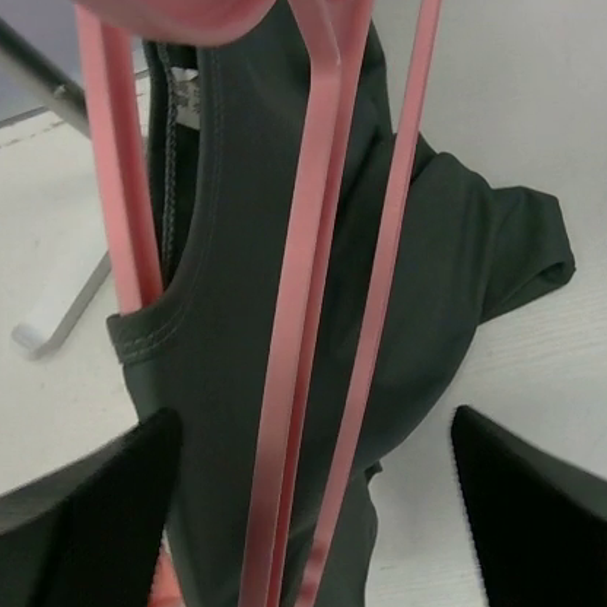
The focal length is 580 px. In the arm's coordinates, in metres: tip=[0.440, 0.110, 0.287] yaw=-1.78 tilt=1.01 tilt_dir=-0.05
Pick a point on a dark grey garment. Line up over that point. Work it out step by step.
Dark grey garment: pixel (483, 250)
Spot straight below the gripper: (317, 409)
Offset right in the picture ≈ 0.050 m
Offset up in the picture ≈ 0.105 m
Picture right, in the arm's axes = (cos(yaw), sin(yaw)) = (cos(-1.78), sin(-1.78)) = (-0.208, -0.978)
Picture up, in the arm's axes = (-sin(yaw), cos(yaw)) = (0.978, -0.208)
Move = offset right · picture right + offset up · picture up = 0.050 · (-0.208, -0.978) + 0.105 · (0.978, -0.208) = (0.092, -0.071) m
New position = tip + move = (0.440, 0.110) + (0.092, -0.071) = (0.532, 0.039) m
Length of the move = √(0.092² + (-0.071)²) = 0.116 m
Lined up to begin with (within 0.02 m)? 0.116 ≥ 0.02, so no
